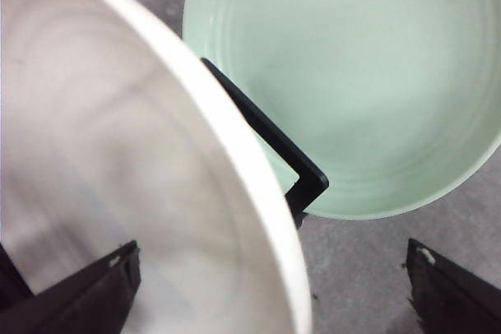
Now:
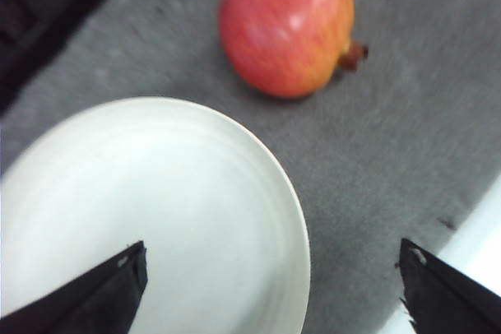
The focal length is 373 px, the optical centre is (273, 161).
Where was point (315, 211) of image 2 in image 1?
out of view
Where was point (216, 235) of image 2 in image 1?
out of view
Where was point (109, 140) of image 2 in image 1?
out of view
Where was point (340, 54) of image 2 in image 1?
out of view
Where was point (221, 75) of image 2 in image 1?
out of view
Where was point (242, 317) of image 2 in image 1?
out of view
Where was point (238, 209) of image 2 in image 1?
out of view
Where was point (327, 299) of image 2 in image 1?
out of view
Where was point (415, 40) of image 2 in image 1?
out of view
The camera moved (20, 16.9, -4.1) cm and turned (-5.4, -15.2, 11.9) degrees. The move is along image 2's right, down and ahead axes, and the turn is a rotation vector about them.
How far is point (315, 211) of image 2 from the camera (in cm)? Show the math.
In image 1: out of view, so can't triangulate
Depth by eye ≈ 23.2 cm
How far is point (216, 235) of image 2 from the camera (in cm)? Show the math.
In image 1: out of view, so can't triangulate
Depth by eye ≈ 23.1 cm
